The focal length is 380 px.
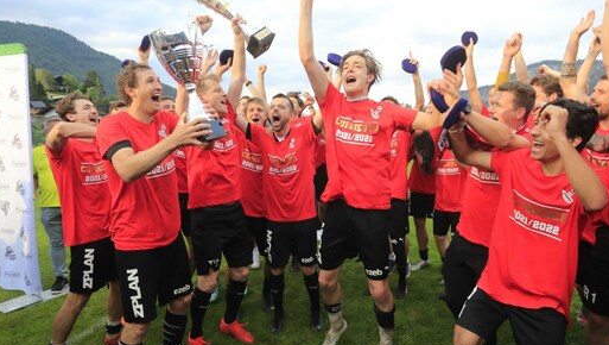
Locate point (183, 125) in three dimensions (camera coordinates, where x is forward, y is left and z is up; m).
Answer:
(2.66, 0.82, 0.32)

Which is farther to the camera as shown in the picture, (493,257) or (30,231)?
(30,231)

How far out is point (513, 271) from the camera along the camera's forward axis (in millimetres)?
2537

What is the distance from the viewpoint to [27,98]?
5755mm

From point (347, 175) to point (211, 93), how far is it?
1.64 m

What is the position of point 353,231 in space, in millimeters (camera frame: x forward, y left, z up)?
(3806, -496, -592)

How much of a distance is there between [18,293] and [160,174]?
504 centimetres

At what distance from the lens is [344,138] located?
12.3ft

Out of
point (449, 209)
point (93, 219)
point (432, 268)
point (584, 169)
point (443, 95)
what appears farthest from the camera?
point (432, 268)

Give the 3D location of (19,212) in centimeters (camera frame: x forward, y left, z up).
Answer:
(609, 430, -60)

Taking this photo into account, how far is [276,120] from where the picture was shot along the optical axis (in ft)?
15.8

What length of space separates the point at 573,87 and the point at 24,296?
322 inches

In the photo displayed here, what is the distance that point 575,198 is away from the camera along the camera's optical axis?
2382 mm

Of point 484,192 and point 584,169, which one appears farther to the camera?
point 484,192

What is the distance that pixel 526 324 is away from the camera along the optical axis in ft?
8.07

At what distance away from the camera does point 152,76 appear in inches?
134

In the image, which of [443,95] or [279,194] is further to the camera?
[279,194]

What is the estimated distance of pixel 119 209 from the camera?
133 inches

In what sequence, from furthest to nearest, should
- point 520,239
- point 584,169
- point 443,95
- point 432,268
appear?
point 432,268, point 443,95, point 520,239, point 584,169

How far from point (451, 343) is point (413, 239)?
448 centimetres

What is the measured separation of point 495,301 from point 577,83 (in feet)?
8.75

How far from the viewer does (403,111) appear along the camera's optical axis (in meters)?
3.62

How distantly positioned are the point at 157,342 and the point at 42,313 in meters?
2.26
